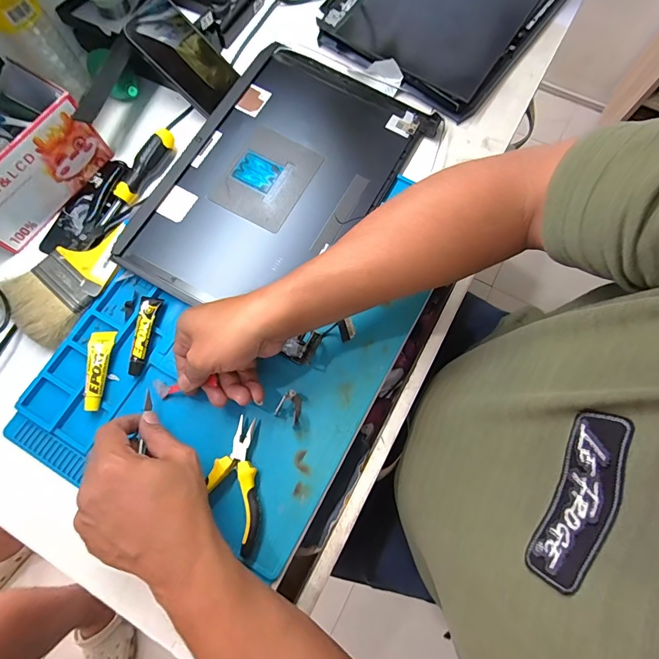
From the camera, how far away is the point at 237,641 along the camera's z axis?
0.28 m

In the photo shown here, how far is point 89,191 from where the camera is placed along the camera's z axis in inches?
19.21

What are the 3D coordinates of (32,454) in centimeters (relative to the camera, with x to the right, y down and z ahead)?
(-30.3, 12.7, 39.2)

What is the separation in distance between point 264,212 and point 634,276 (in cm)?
35.9

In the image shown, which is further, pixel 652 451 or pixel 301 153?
pixel 301 153

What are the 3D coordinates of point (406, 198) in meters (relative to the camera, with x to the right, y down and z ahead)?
(0.063, -0.107, 0.314)

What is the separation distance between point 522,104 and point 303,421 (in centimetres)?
50.6

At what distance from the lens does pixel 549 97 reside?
56.04 inches

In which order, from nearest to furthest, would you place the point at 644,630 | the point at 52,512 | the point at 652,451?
the point at 644,630, the point at 652,451, the point at 52,512

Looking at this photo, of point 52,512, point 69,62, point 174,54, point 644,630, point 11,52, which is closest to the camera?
point 644,630

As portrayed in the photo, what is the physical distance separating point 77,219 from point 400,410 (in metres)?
0.45

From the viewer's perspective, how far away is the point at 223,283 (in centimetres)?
43.2

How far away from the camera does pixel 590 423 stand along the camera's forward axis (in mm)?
219

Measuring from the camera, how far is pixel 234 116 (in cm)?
49.0

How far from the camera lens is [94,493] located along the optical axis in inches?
11.15

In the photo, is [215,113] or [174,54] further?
[174,54]

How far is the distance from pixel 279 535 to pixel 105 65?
0.55 metres

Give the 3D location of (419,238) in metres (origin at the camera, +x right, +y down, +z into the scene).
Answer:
(0.071, -0.072, 0.304)

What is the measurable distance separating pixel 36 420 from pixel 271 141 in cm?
41.2

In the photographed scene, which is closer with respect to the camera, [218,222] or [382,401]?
[218,222]

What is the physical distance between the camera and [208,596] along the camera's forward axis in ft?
0.92

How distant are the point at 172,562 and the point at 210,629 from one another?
56 mm

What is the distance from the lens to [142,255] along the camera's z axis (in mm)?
433
